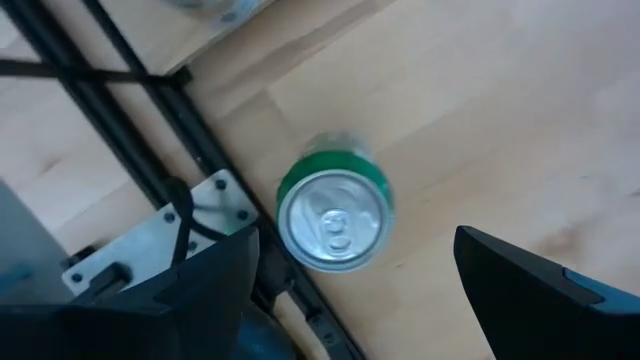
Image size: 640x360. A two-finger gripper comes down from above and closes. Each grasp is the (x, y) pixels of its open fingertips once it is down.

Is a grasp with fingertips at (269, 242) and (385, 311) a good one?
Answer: No

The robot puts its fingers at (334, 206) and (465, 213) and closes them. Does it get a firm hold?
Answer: No

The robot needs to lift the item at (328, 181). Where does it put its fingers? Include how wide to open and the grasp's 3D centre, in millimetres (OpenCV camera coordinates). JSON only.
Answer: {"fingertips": [[266, 196], [406, 200]], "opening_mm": 80, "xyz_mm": [7, 9, 187]}

